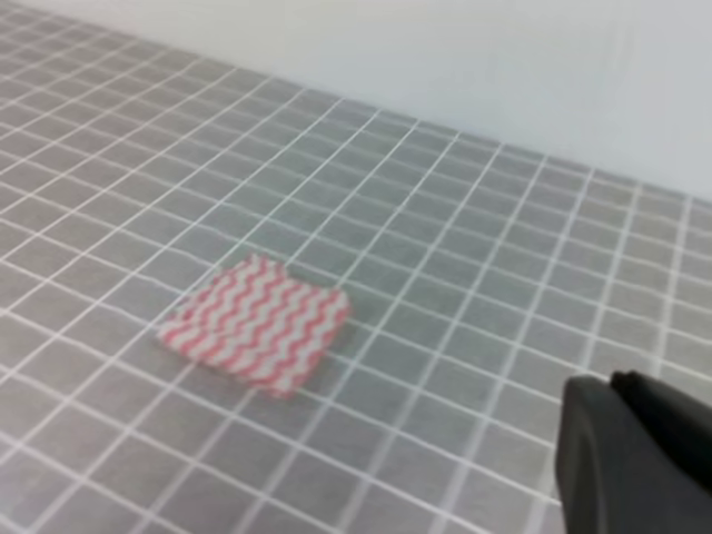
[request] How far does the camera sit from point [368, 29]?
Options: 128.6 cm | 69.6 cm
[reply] 69.6 cm
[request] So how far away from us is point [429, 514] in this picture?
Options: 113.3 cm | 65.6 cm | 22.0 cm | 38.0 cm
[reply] 38.0 cm
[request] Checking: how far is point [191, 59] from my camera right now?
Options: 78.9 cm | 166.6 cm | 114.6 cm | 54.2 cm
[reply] 78.9 cm
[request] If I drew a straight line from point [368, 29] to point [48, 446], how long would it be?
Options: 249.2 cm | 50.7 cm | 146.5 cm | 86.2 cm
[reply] 50.7 cm
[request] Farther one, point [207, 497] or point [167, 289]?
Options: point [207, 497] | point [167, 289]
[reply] point [167, 289]
